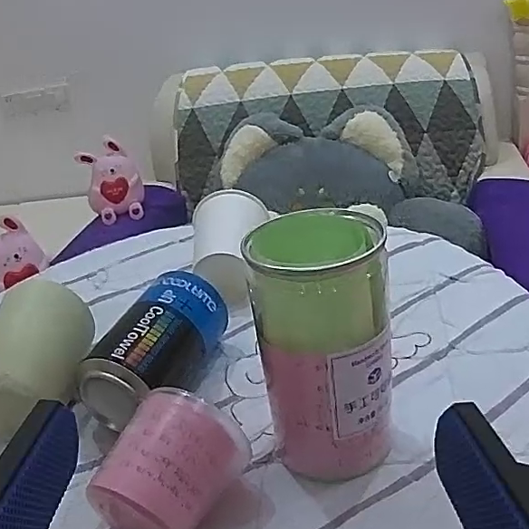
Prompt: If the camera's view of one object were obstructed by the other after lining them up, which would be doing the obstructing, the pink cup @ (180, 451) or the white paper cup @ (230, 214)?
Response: the pink cup

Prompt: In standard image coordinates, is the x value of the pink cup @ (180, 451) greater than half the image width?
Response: no

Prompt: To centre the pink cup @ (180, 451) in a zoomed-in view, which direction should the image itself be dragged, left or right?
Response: right

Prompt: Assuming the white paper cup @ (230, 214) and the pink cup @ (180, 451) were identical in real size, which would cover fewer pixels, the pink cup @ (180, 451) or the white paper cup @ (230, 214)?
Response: the white paper cup

